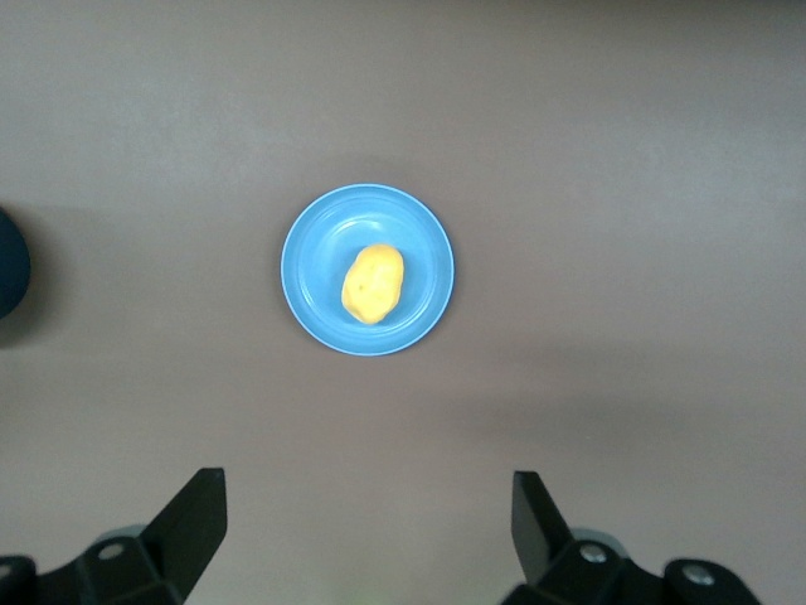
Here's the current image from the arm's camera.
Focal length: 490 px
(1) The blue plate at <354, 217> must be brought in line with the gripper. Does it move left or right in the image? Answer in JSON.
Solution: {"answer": "right"}
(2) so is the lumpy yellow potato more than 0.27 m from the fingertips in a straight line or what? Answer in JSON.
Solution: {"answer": true}
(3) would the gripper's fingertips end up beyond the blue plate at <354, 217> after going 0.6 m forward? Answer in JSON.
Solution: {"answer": true}
